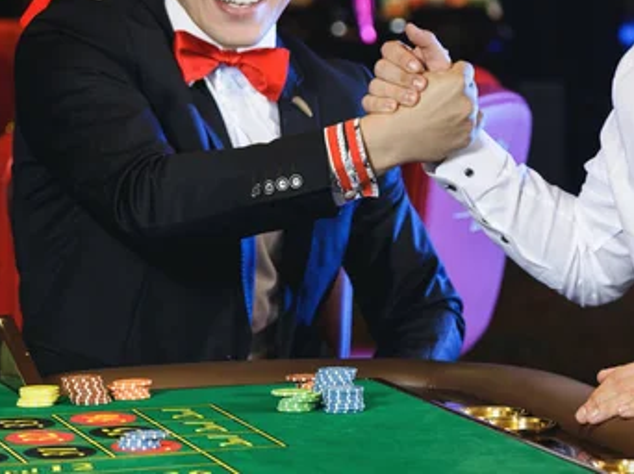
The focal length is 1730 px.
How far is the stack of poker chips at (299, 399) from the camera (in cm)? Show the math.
Opposite edges: (272, 395), (320, 395)
Actual size ≈ 5.2 cm
Apparent size = 320 - 272 = 48 px
Distance from the camera = focal length · actual size / apparent size = 1730 · 5.2 / 48 = 187.4 cm
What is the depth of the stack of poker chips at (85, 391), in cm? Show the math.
Opposite edges: (61, 389), (109, 389)
Actual size ≈ 5.3 cm
Apparent size = 109 - 61 = 48 px
Distance from the camera = focal length · actual size / apparent size = 1730 · 5.3 / 48 = 191.0 cm
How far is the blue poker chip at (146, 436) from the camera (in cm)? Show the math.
Opposite edges: (119, 437), (168, 437)
Actual size ≈ 4.8 cm
Apparent size = 168 - 119 = 49 px
Distance from the camera = focal length · actual size / apparent size = 1730 · 4.8 / 49 = 169.5 cm
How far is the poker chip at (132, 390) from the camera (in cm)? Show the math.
Opposite edges: (108, 388), (151, 388)
Actual size ≈ 5.0 cm
Apparent size = 151 - 108 = 43 px
Distance from the camera = focal length · actual size / apparent size = 1730 · 5.0 / 43 = 201.2 cm
